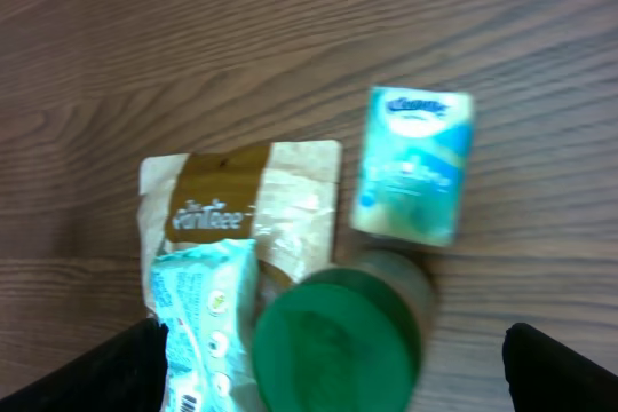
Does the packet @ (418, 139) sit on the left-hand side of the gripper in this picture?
no

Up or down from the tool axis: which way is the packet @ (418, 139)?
In the gripper's frame, the vertical direction toward the packet @ (418, 139) is up.

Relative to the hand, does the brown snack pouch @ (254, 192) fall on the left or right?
For the brown snack pouch @ (254, 192), it's left.

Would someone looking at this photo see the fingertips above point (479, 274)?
No.

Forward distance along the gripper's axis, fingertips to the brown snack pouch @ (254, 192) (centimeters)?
12.6 centimeters from the fingertips.

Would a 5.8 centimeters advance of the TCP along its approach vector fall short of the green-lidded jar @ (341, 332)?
no

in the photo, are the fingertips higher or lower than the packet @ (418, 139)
The fingertips are lower in the photo.

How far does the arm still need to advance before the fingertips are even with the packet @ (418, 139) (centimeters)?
Roughly 10.4 centimeters.

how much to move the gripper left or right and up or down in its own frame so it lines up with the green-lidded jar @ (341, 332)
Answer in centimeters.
It's 0.1 centimeters to the left and 2.8 centimeters down.

